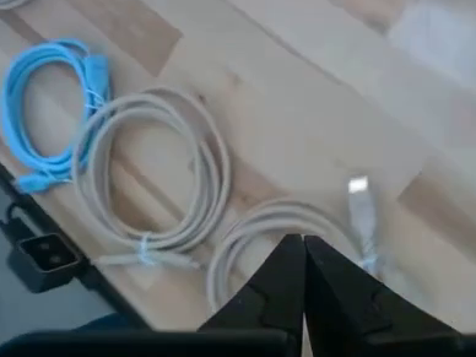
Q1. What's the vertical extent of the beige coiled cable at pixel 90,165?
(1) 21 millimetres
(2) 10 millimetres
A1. (1)

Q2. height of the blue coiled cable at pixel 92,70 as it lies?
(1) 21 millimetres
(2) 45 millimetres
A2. (1)

